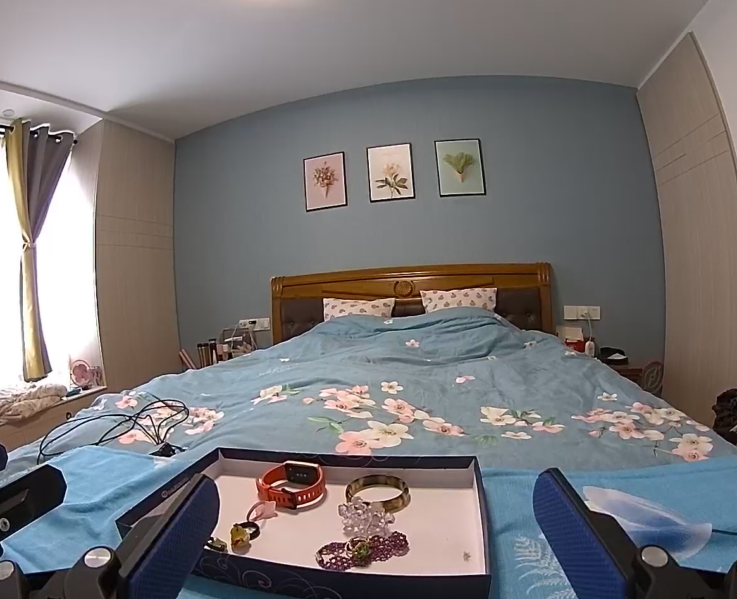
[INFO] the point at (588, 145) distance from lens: 215 cm
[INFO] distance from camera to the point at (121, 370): 226 cm
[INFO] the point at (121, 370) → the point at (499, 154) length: 288 cm
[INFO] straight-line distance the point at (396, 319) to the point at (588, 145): 175 cm
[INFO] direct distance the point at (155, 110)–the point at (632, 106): 336 cm
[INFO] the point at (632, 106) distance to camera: 205 cm
